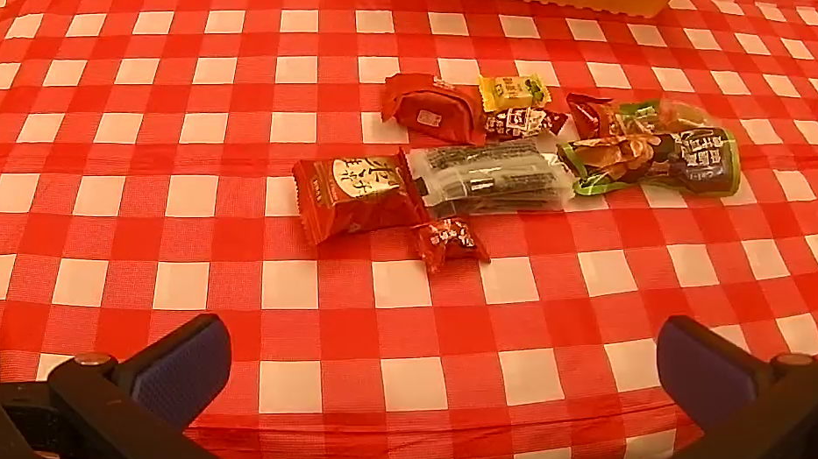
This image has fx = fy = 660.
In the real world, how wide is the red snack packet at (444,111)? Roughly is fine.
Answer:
~3 cm
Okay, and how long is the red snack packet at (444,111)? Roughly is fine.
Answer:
~6 cm
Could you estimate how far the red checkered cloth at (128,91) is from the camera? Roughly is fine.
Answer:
~39 cm
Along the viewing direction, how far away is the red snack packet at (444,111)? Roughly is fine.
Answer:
~39 cm
